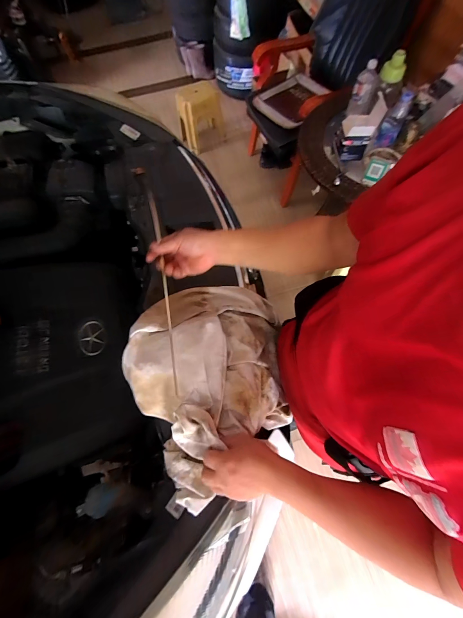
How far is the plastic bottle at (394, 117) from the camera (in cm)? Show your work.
Opposite edges: (408, 88), (380, 148)
Physical size: about 25.7 cm
Size in the image = sqrt((408 - 380)^2 + (148 - 88)^2) = 66 px
Focal length: about 260 px
Depth = focal length * physical size / size in the image = 260 * 25.7 / 66 = 101.2 cm
